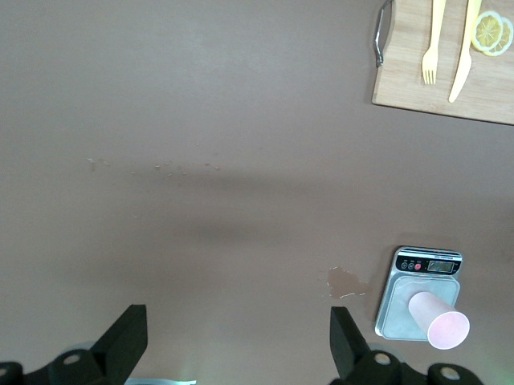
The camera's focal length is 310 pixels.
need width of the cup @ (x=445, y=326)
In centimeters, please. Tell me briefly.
Looks like 6.6 centimeters.
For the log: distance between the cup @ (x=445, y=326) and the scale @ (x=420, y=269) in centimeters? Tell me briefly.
About 11.8 centimeters apart.
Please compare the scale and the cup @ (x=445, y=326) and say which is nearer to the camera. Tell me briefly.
The cup, I think.
